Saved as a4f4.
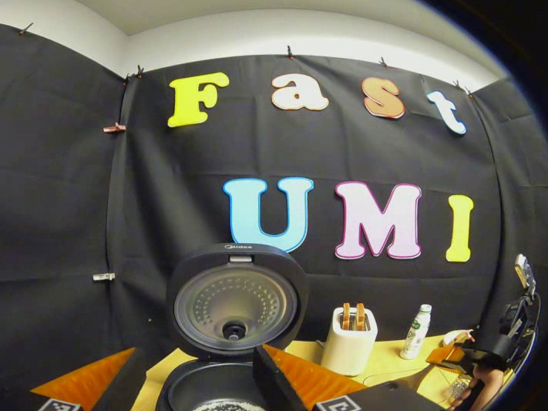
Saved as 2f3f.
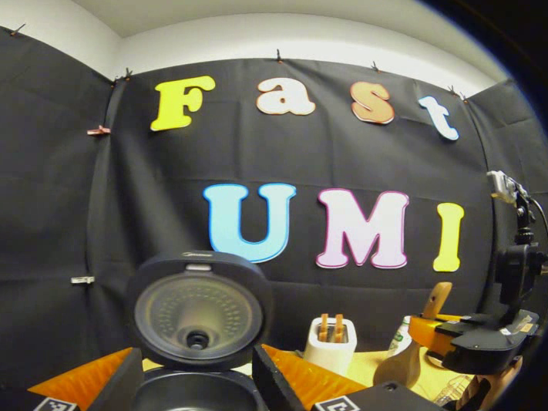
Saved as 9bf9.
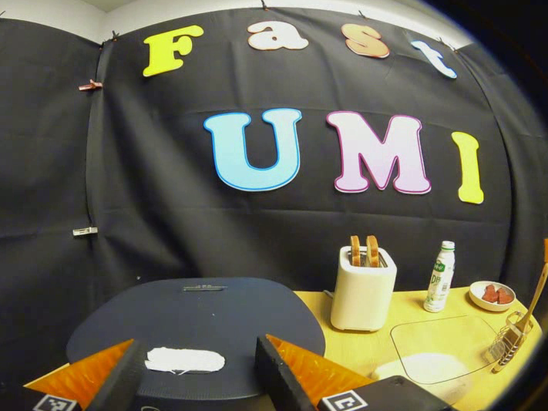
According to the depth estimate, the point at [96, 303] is 72.0 cm from the camera.
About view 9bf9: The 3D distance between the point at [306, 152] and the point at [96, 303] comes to 103.1 cm.
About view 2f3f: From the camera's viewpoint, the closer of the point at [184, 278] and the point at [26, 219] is the point at [184, 278].
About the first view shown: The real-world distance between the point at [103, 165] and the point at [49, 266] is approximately 54.1 cm.
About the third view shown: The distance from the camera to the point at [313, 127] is 79.6 cm.
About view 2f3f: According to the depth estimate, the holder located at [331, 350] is 49.6 cm from the camera.
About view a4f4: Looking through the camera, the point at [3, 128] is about 37.0 cm away.
